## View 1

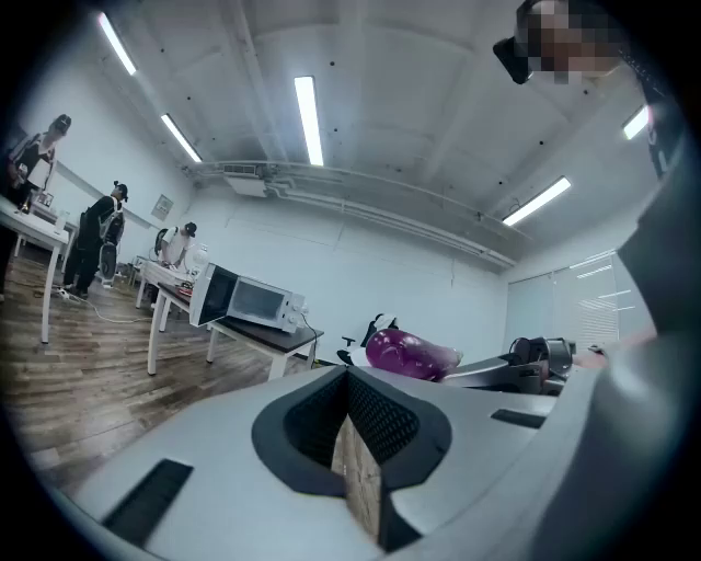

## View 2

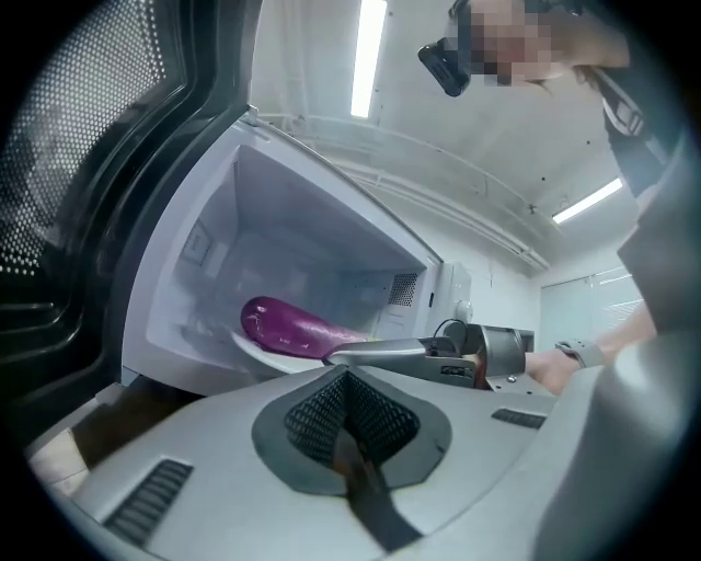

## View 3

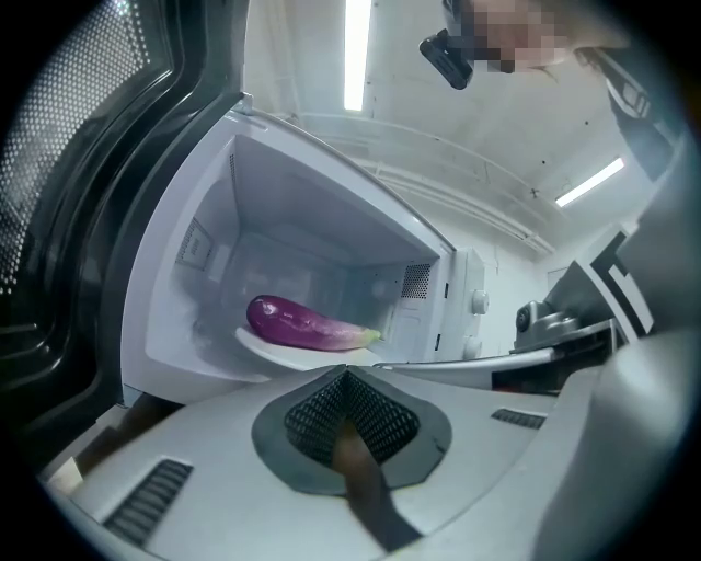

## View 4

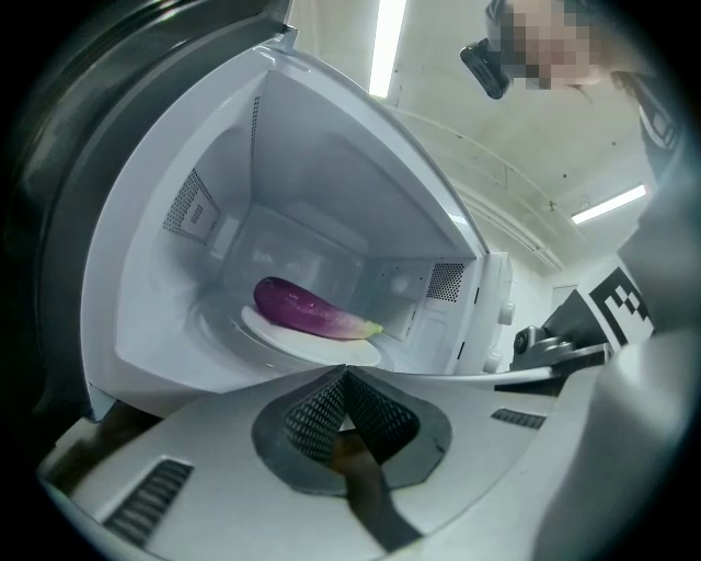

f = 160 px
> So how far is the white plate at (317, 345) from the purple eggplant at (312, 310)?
approx. 0.03 meters
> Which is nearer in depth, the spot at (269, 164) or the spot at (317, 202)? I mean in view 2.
the spot at (269, 164)
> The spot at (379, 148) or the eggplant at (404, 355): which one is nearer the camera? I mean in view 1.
the eggplant at (404, 355)
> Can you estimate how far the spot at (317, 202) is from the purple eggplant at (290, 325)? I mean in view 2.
approx. 0.13 meters
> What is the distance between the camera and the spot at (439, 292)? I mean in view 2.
approx. 0.25 meters
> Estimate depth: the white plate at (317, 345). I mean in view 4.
approx. 0.15 meters
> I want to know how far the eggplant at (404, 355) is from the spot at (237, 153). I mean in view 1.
approx. 4.36 meters
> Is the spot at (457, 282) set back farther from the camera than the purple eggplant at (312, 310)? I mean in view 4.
yes
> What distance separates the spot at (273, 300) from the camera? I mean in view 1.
approx. 1.05 meters
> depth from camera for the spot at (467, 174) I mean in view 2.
approx. 2.02 meters
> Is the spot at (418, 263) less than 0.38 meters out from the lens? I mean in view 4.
yes
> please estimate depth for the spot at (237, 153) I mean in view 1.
approx. 2.53 meters
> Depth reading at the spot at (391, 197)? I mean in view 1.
approx. 2.95 meters
